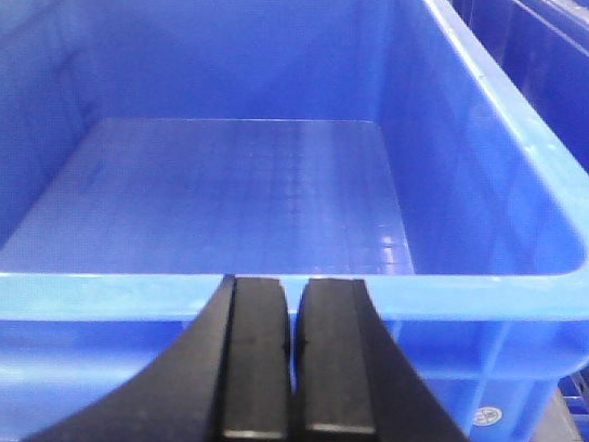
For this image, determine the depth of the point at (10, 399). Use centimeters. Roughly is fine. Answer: 16 cm
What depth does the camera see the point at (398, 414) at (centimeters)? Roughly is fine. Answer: 8 cm
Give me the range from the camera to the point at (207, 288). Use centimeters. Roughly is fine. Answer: 15 cm
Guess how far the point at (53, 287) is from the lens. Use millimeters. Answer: 146 mm
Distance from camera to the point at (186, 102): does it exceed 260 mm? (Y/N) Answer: Y
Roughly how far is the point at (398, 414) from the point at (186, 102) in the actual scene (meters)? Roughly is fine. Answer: 0.50 m
